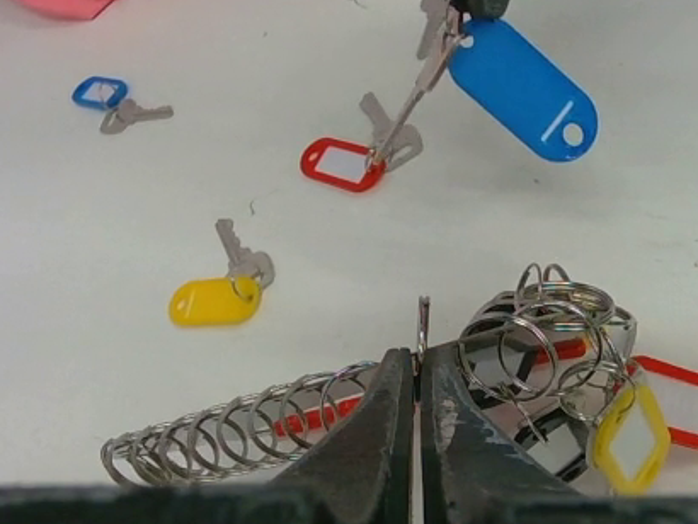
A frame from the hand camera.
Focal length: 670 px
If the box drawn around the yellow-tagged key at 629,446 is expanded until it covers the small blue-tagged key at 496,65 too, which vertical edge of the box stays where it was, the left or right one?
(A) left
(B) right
(B)
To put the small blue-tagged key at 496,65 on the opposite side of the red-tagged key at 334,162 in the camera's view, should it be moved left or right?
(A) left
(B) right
(A)
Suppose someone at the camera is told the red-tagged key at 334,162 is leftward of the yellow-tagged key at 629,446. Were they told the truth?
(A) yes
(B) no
(A)
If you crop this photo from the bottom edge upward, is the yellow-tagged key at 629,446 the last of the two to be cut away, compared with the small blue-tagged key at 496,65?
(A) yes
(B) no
(B)
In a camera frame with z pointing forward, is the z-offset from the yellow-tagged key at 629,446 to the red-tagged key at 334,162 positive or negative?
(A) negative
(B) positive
(B)
